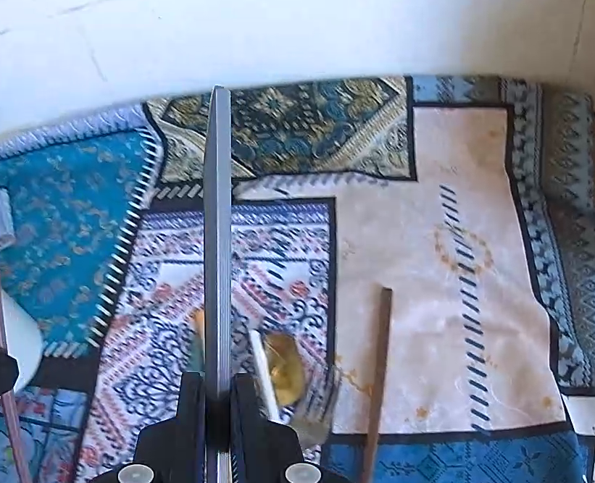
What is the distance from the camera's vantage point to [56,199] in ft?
1.359

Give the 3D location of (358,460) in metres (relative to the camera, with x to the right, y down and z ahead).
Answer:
(0.042, 0.133, 0.251)

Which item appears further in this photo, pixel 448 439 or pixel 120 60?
pixel 120 60

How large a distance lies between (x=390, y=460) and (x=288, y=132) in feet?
0.958

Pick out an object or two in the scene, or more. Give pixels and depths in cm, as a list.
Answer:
- long grey chopstick (219, 234): 10.2 cm

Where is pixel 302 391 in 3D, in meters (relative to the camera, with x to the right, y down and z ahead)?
(0.005, 0.096, 0.278)

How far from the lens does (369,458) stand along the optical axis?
0.811 ft

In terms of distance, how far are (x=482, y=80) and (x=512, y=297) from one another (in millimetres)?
185

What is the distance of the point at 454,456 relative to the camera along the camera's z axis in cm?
24.6

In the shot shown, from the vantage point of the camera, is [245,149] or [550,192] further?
[245,149]

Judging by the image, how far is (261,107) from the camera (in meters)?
0.384

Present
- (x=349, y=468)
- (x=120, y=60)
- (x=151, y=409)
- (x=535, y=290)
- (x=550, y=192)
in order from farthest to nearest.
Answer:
1. (x=120, y=60)
2. (x=550, y=192)
3. (x=535, y=290)
4. (x=151, y=409)
5. (x=349, y=468)

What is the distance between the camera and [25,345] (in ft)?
0.937

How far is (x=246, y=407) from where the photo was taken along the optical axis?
0.096m

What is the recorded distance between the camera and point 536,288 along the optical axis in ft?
1.025

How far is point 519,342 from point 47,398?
13.70 inches

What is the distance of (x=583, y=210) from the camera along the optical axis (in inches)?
12.54

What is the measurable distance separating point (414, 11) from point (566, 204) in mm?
198
